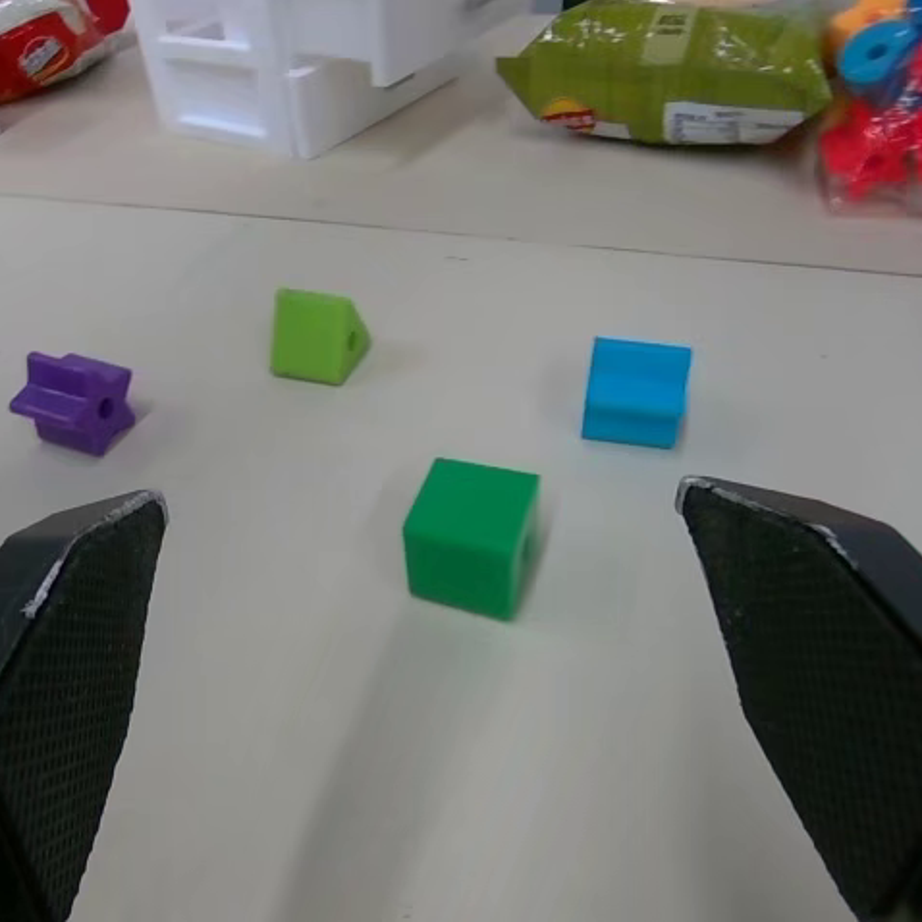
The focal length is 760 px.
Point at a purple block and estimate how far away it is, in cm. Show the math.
Position in the image: (74, 396)
Edges: (25, 387), (134, 418)
Size in pixels = √((134 - 25)² + (418 - 387)²) = 113 px
Actual size ≈ 3.8 cm
Depth = focal length × actual size / size in pixels = 760 × 3.8 / 113 = 25.6 cm
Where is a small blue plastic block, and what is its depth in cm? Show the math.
Position in the image: (635, 382)
Edges: (630, 442), (643, 342)
Size in pixels = √((643 - 630)² + (442 - 342)²) = 101 px
Actual size ≈ 3.0 cm
Depth = focal length × actual size / size in pixels = 760 × 3.0 / 101 = 22.6 cm
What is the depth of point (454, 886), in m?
0.146
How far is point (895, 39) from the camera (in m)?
0.316
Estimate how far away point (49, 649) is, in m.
0.066
